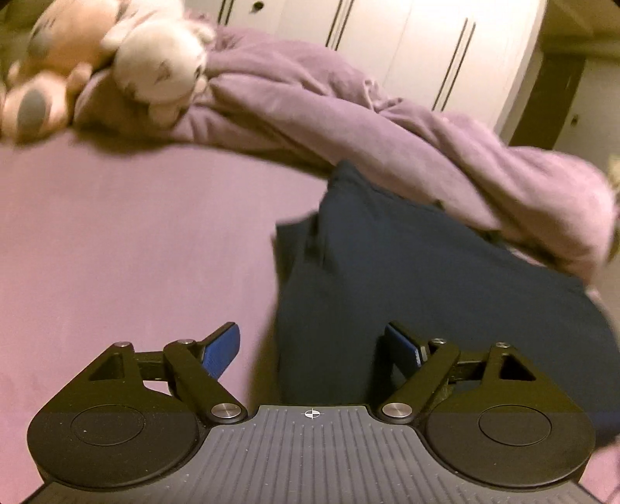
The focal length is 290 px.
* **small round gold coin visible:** No.
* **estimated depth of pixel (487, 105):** 58.4 in.
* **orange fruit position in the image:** No orange fruit visible.
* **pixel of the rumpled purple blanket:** (387, 132)
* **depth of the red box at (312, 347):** Not in this picture.
